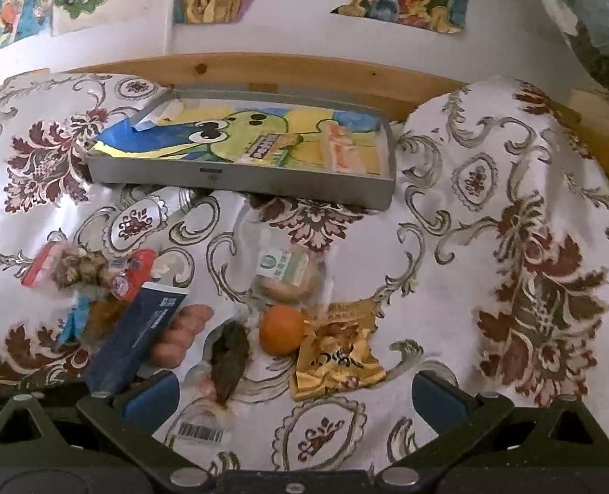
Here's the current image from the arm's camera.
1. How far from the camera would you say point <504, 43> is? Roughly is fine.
Approximately 52 centimeters.
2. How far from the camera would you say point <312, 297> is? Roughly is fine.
Approximately 29 centimeters.
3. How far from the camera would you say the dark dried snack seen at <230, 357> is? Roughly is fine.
Approximately 24 centimeters.
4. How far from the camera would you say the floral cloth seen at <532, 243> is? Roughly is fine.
Approximately 23 centimeters.
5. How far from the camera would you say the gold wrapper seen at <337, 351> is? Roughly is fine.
Approximately 24 centimeters.
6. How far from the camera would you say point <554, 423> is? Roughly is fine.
Approximately 6 centimeters.
